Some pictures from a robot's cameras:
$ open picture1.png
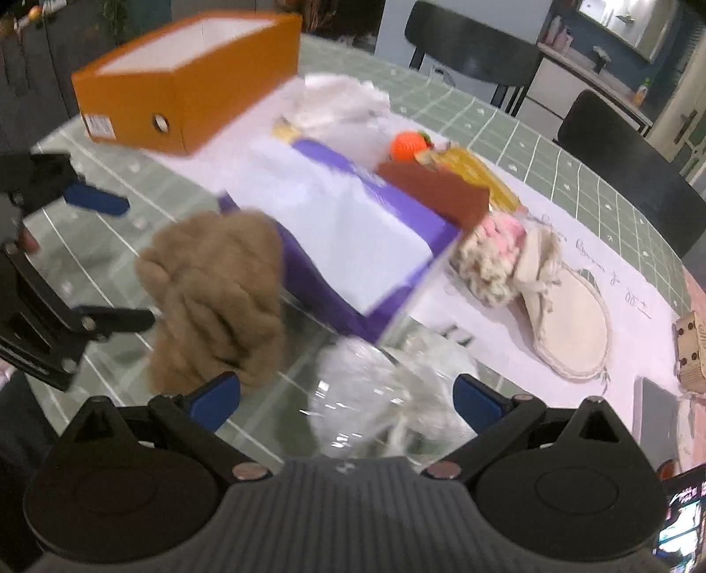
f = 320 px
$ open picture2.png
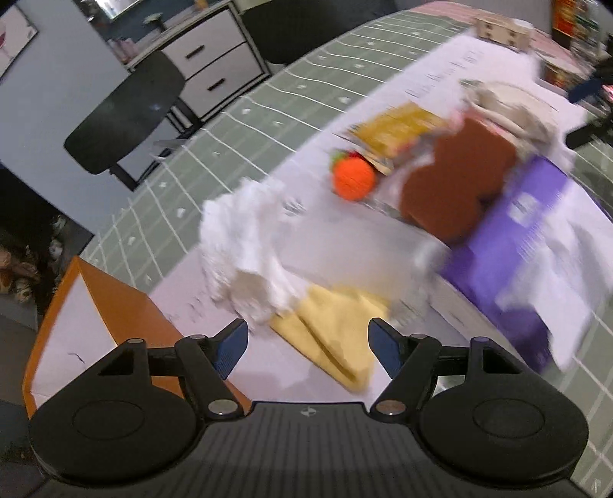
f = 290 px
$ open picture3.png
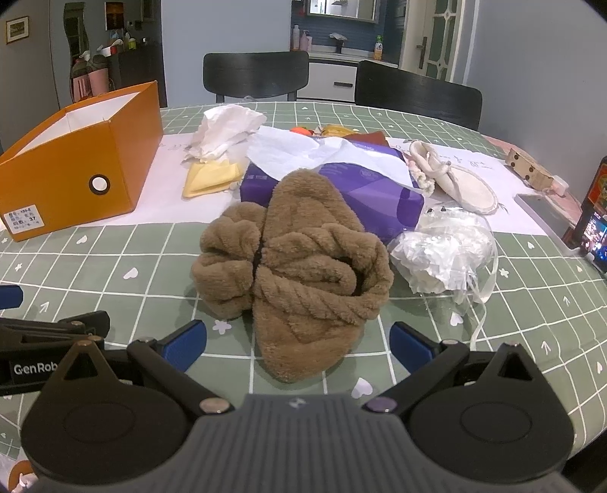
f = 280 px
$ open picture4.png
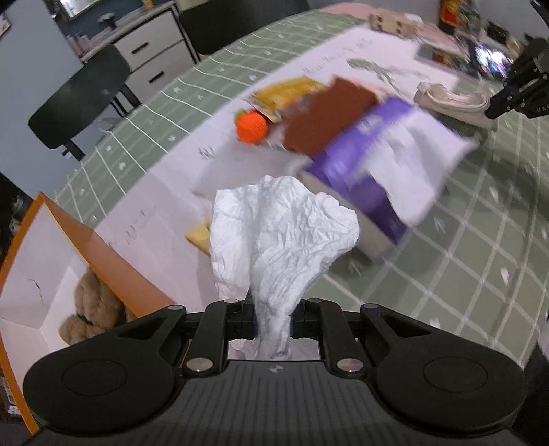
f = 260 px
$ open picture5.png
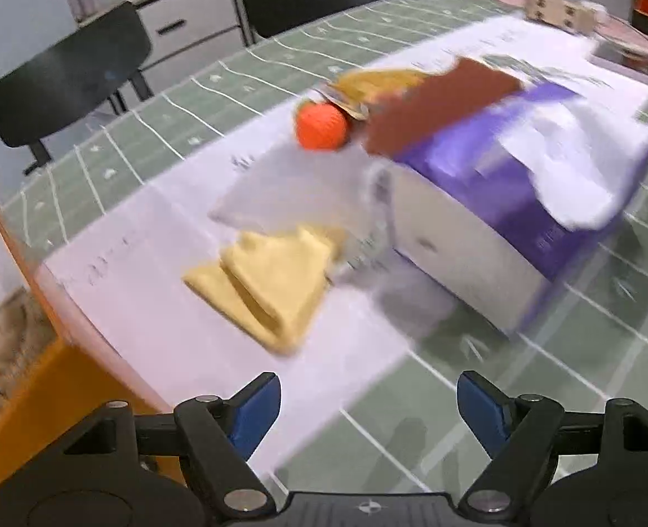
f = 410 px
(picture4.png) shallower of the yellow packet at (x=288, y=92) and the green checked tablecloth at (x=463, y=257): green checked tablecloth
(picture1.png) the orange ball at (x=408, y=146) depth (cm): 34.6
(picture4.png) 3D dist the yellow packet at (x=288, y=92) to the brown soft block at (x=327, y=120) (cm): 9.4
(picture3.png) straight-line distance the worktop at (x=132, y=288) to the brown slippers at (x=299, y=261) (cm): 16.1
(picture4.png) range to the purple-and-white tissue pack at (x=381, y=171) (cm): 16.2
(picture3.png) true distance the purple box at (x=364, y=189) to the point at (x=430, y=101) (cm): 69.0
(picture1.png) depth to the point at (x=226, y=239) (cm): 20.1
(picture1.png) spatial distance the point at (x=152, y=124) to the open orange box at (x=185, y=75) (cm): 8.5
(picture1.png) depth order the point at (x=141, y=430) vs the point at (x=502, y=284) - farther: point at (x=502, y=284)
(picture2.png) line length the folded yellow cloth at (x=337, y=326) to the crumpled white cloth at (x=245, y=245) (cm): 9.7
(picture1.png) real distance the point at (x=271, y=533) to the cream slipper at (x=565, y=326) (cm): 33.8
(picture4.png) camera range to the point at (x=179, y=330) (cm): 8.1
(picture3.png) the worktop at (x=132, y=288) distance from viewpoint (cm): 22.8
